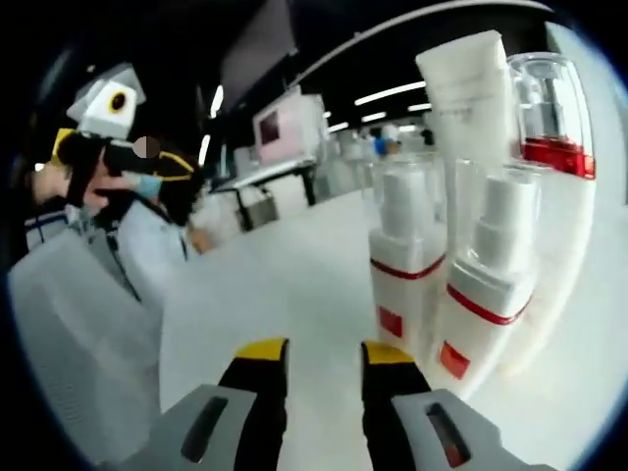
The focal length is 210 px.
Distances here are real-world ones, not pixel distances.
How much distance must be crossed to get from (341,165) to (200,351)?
138.52 inches

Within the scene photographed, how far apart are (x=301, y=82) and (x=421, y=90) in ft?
9.05

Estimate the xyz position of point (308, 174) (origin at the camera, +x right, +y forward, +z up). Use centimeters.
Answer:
(-6.1, 68.1, 24.6)

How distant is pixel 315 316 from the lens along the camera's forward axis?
17.6 cm

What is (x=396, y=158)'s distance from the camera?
248.3 centimetres

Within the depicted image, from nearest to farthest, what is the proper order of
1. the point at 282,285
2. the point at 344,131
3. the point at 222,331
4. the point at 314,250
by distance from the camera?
the point at 222,331 < the point at 282,285 < the point at 314,250 < the point at 344,131

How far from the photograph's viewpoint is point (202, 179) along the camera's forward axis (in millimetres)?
179

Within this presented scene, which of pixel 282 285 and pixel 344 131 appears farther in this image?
pixel 344 131

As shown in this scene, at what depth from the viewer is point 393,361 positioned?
79 mm

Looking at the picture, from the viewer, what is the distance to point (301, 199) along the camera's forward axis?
1.81 metres

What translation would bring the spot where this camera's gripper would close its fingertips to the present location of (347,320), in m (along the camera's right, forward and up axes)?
(0.006, 0.036, -0.006)

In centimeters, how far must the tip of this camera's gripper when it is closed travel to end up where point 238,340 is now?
10.1

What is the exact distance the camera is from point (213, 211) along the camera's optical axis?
150.7 centimetres

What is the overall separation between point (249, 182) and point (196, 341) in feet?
1.39

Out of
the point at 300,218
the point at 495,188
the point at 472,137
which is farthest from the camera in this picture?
the point at 300,218

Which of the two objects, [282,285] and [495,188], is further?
[282,285]

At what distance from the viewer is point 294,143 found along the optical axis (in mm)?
599

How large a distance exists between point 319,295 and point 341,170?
11.298 feet

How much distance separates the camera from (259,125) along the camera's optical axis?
2.319 ft

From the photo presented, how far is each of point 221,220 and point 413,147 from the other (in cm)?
331.1

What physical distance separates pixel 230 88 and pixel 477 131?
0.94m

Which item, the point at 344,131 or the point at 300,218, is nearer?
the point at 300,218

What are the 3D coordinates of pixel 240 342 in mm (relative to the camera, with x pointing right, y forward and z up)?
(-75, 158, -85)

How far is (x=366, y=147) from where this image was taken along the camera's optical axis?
2834 millimetres

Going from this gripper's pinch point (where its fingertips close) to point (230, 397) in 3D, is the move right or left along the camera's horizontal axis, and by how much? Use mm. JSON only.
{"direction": "left", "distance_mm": 44}

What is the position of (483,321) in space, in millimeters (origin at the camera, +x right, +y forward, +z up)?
(46, 46, -22)

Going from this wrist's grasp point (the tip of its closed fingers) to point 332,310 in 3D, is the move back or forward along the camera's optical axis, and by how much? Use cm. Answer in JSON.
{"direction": "forward", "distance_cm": 5.2}
